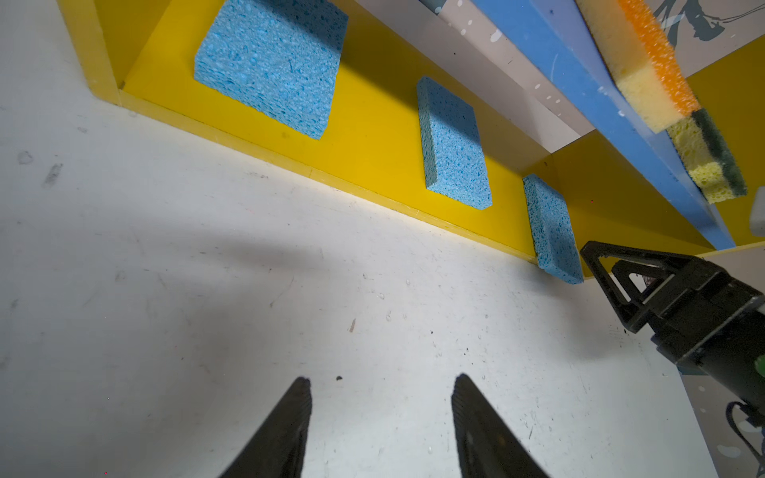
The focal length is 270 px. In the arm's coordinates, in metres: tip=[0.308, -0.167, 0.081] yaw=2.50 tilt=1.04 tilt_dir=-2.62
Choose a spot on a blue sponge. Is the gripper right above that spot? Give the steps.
Blue sponge: at (267, 58)
Where the gripper would land: (309, 380)
Error right in the image ≈ -0.058 m
Error up in the image ≈ 0.169 m
Image right, in the arm's axes = (cos(yaw), sin(yaw)) = (cos(2.50), sin(2.50)) = (-0.801, 0.598)
Image up, in the arm's axes = (-sin(yaw), cos(yaw)) = (-0.598, -0.801)
Move = error right * image right + error up * image up = -0.058 * (-0.801, 0.598) + 0.169 * (-0.598, -0.801) = (-0.055, -0.170) m
New position = tip + move = (0.308, -0.167) + (-0.055, -0.170) = (0.253, -0.337) m
Length of the move = sqrt((-0.055)^2 + (-0.170)^2) = 0.179 m
Lined up (within 0.02 m)? 0.179 >= 0.02, so no
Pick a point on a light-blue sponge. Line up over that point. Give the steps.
Light-blue sponge: at (556, 251)
Where the gripper would land: (309, 380)
Error right in the image ≈ 0.269 m
Error up in the image ≈ 0.119 m
Image right, in the arm's axes = (cos(yaw), sin(yaw)) = (cos(2.50), sin(2.50)) = (-0.801, 0.598)
Image up, in the arm's axes = (-sin(yaw), cos(yaw)) = (-0.598, -0.801)
Move = error right * image right + error up * image up = 0.269 * (-0.801, 0.598) + 0.119 * (-0.598, -0.801) = (-0.287, 0.066) m
New position = tip + move = (0.308, -0.167) + (-0.287, 0.066) = (0.021, -0.101) m
Length of the move = sqrt((-0.287)^2 + 0.066^2) = 0.294 m
Lined up before moving (within 0.02 m)? 0.294 >= 0.02, so no
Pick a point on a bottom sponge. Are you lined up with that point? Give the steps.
Bottom sponge: at (694, 135)
Where the gripper would land: (309, 380)
Error right in the image ≈ 0.259 m
Error up in the image ≈ 0.172 m
Image right, in the arm's axes = (cos(yaw), sin(yaw)) = (cos(2.50), sin(2.50)) = (-0.801, 0.598)
Image up, in the arm's axes = (-sin(yaw), cos(yaw)) = (-0.598, -0.801)
Move = error right * image right + error up * image up = 0.259 * (-0.801, 0.598) + 0.172 * (-0.598, -0.801) = (-0.310, 0.017) m
New position = tip + move = (0.308, -0.167) + (-0.310, 0.017) = (-0.002, -0.150) m
Length of the move = sqrt((-0.310)^2 + 0.017^2) = 0.310 m
Lined up (within 0.02 m)? 0.310 >= 0.02, so no
